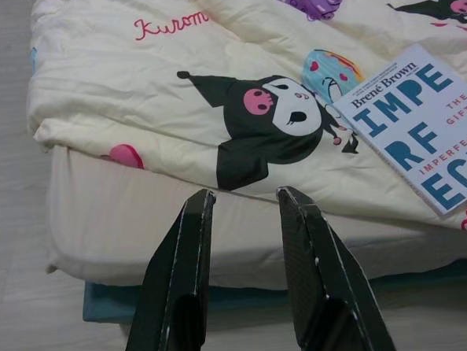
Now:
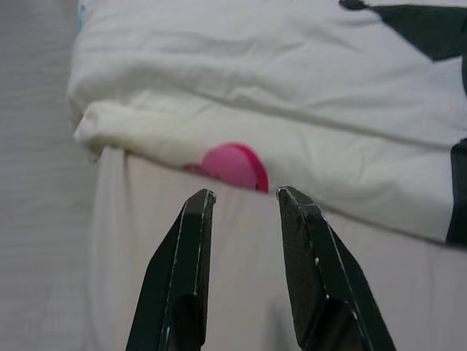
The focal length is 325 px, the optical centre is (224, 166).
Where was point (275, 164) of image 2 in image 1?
[144, 154]
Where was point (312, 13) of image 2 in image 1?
[165, 77]
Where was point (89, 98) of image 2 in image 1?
[44, 116]
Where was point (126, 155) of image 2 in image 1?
[68, 150]
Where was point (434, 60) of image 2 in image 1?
[213, 106]
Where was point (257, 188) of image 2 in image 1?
[138, 167]
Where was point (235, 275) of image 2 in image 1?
[125, 207]
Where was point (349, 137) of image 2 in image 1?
[176, 141]
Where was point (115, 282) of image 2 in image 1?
[64, 214]
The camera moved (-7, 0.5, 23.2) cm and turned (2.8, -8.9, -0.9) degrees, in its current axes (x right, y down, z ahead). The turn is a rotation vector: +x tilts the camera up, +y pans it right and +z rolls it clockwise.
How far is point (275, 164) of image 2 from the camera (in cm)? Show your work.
In image 1: (144, 154)
Lens distortion: small
With the camera's turn undone = (144, 154) rotated by (-2.8, 8.9, 0.9) degrees = (196, 169)
Parallax in x = 196 - 275 = -79 px
Pixels from centre = 196 - 224 = -28 px
Depth = (focal length * move right - pixels from centre * move ahead) / parallax = (325 * (-7) - (-28) * 23.2) / (-79) = (-2275 - (-649.6)) / (-79) = -1625.4 / (-79) = 20.6 cm
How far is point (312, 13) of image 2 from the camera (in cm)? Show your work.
In image 1: (165, 77)
Lens distortion: small
With the camera's turn undone = (165, 77) rotated by (-2.8, 8.9, 0.9) degrees = (218, 95)
Parallax in x = 218 - 312 = -94 px
Pixels from centre = 218 - 224 = -6 px
Depth = (focal length * move right - pixels from centre * move ahead) / parallax = (325 * (-7) - (-6) * 23.2) / (-94) = (-2275 - (-139.2)) / (-94) = -2135.8 / (-94) = 22.7 cm
